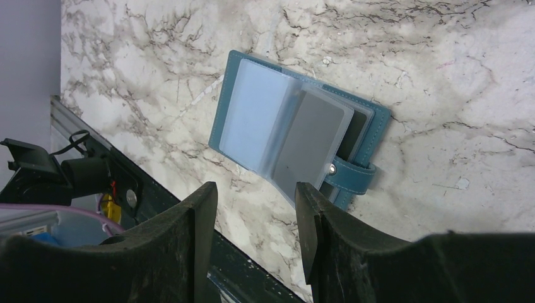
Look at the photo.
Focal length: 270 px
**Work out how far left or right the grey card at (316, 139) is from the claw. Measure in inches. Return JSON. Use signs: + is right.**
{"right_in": 1.7}

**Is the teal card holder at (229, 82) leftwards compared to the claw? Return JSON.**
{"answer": true}

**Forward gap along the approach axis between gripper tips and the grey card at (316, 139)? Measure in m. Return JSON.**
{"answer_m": 0.062}

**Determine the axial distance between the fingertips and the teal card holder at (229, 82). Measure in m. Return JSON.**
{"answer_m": 0.141}

